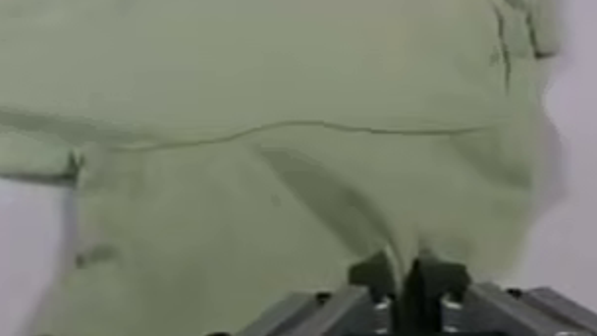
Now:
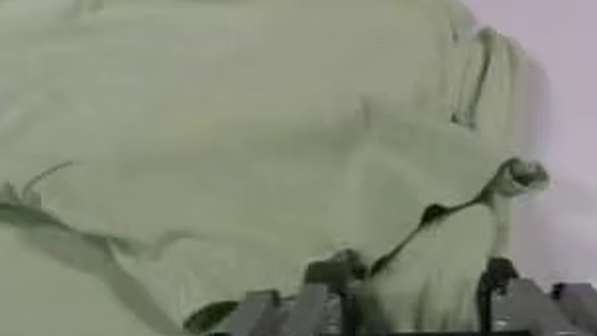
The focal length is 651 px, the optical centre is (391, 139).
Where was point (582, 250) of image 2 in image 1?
[578, 39]
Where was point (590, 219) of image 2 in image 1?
[584, 25]
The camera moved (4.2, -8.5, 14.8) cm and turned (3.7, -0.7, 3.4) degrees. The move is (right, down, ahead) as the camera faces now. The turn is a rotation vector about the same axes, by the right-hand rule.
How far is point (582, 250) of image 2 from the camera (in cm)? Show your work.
Same point in image 1: (578, 39)
Lens distortion: small
With the camera's turn undone = (578, 39) rotated by (-3.7, 0.7, -3.4) degrees = (580, 70)
Disparity in y = 70 - 250 = -180 px
Pixels from centre = 70 - 139 = -69 px
Depth = (focal length × move down - pixels from centre × move ahead) / disparity = (651 × (-8.5) - (-69) × 14.8) / (-180) = (-5533.5 - (-1021.2)) / (-180) = -4512.3 / (-180) = 25.1 cm
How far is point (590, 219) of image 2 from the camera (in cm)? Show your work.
Same point in image 1: (584, 25)
Lens distortion: small
With the camera's turn undone = (584, 25) rotated by (-3.7, 0.7, -3.4) degrees = (585, 56)
Disparity in y = 56 - 219 = -163 px
Pixels from centre = 56 - 139 = -83 px
Depth = (focal length × move down - pixels from centre × move ahead) / disparity = (651 × (-8.5) - (-83) × 14.8) / (-163) = (-5533.5 - (-1228.4)) / (-163) = -4305.1 / (-163) = 26.4 cm
